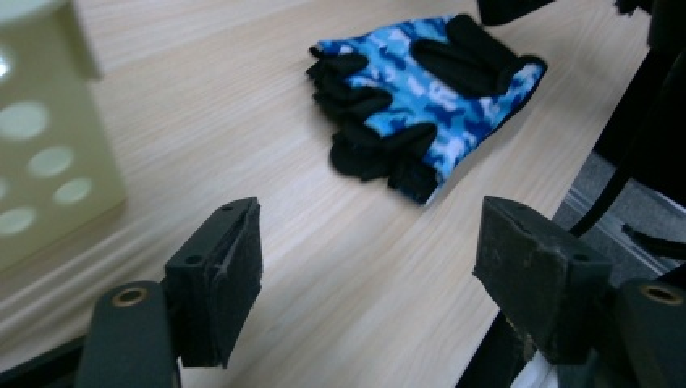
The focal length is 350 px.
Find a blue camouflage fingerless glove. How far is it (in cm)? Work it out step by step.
Position in the image: (429, 89)
Opposite edges: (360, 36), (473, 148)
Apparent span = √((473 − 360)² + (148 − 36)²) = 159 px
Real span ≈ 8.1 cm
Distance from the camera = focal length × real span / apparent span = 350 × 8.1 / 159 = 17.8 cm
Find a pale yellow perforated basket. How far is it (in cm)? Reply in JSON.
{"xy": [49, 152], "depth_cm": 8.6}
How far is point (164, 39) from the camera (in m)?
0.17
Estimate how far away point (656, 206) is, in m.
1.32
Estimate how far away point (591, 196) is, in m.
1.16
